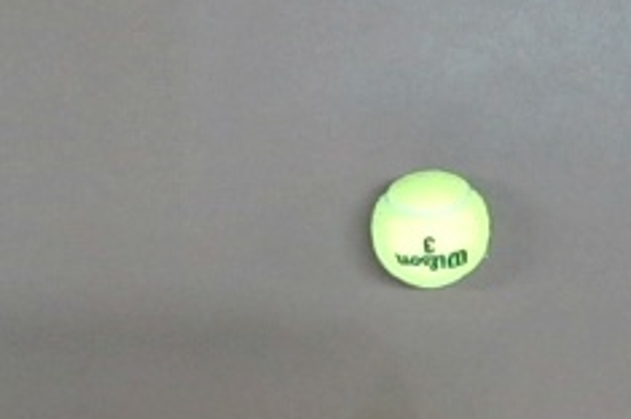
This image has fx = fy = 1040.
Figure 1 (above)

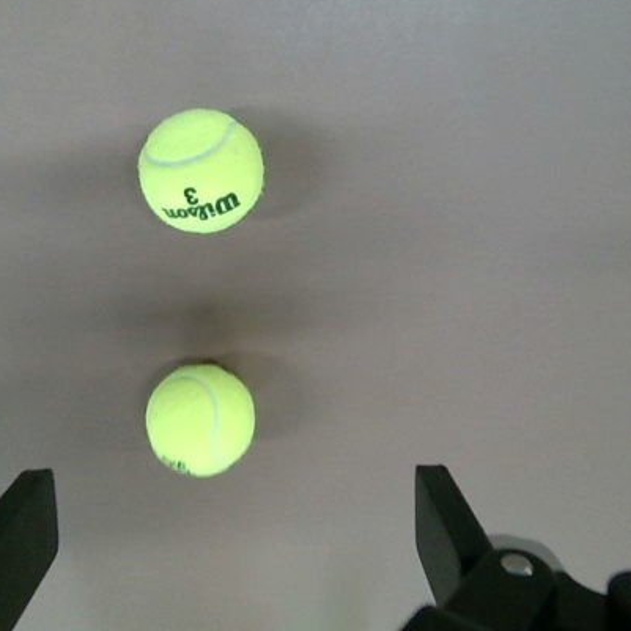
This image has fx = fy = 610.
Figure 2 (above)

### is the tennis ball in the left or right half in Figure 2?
left

